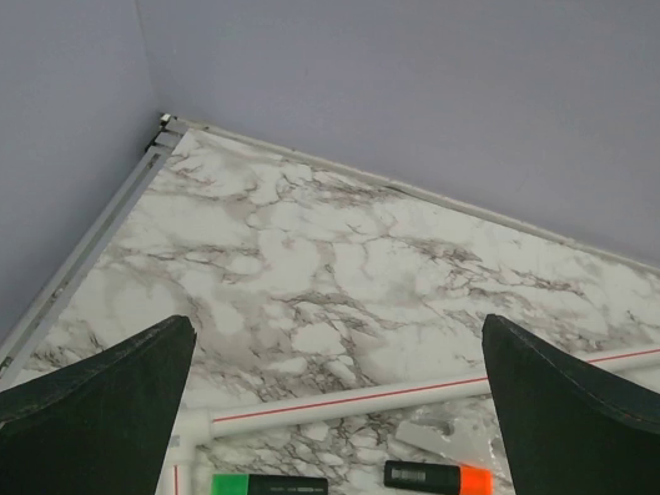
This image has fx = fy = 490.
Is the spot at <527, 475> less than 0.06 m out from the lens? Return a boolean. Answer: False
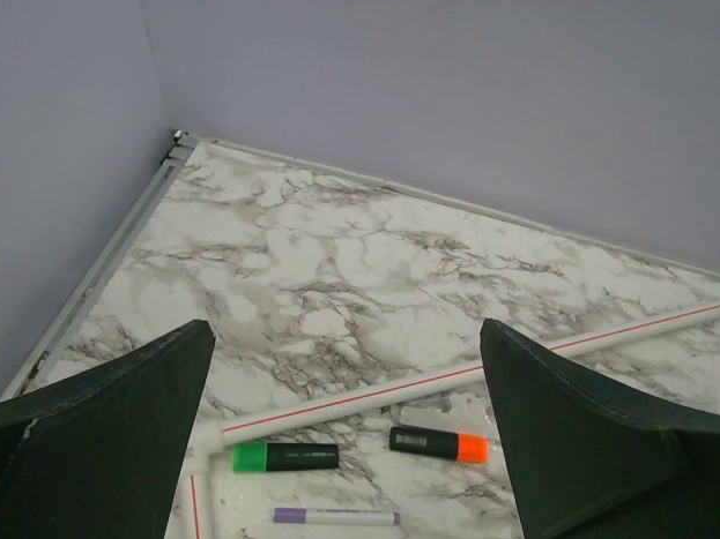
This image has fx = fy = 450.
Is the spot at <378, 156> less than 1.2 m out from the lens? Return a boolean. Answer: True
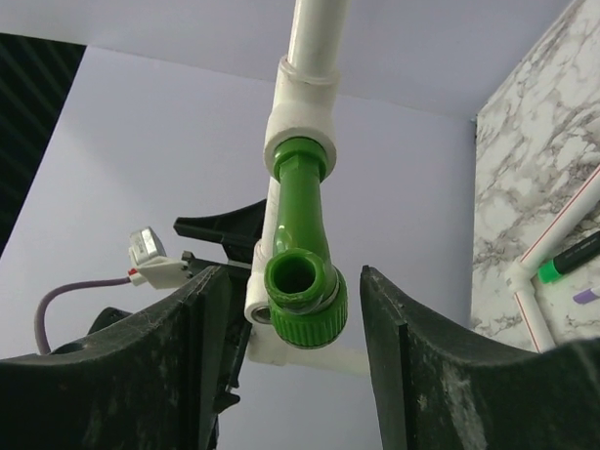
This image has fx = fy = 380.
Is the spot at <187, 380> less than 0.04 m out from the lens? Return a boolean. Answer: False
